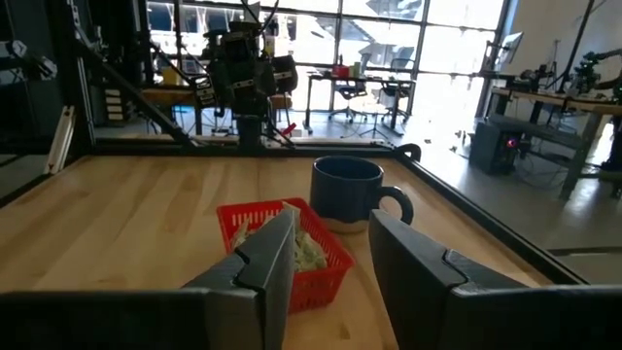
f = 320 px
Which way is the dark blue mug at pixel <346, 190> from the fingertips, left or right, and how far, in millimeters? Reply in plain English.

Taken left-right from the claw, the dark blue mug at pixel <346, 190> is located 39 millimeters to the right.

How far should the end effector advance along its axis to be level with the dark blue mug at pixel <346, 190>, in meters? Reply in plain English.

Along the tool axis, the dark blue mug at pixel <346, 190> sits beyond the tool tip by 0.296 meters.

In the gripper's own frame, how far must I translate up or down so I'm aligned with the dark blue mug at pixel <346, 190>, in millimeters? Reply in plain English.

In the tool frame, the vertical correction needed to align with the dark blue mug at pixel <346, 190> is 115 millimeters down.

